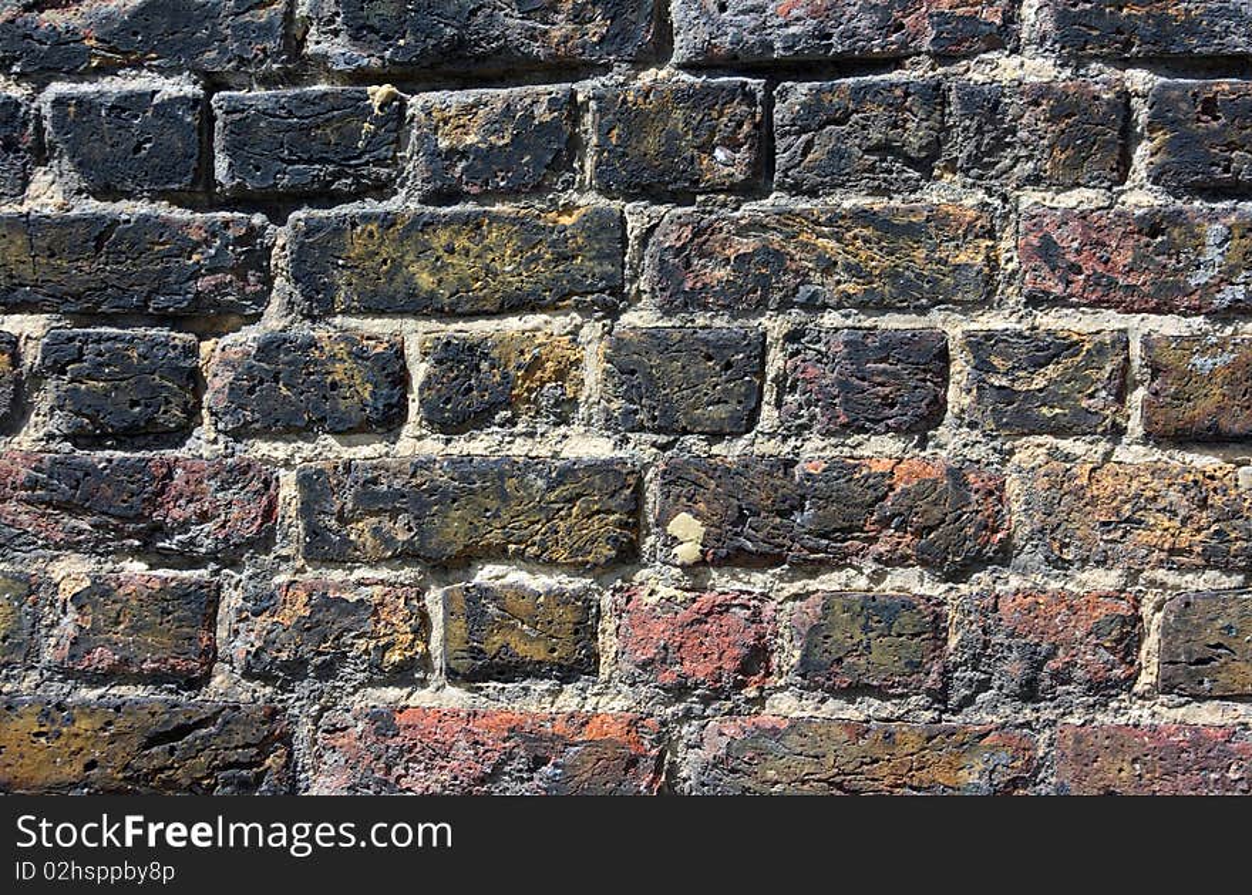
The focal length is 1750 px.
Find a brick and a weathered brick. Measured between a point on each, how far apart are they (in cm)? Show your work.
Brick: pixel (485, 753), depth ≈ 111.8 cm
Weathered brick: pixel (831, 511), depth ≈ 109.6 cm
Difference across the image ≈ 26.8 cm
Depth difference = 111.8 - 109.6 = 2.2 cm
Total distance = √(difference across the image² + depth difference²) = √(26.8² + 2.2²) = 26.9 cm
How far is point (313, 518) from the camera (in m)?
1.12
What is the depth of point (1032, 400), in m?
1.08
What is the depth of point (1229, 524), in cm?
107.6
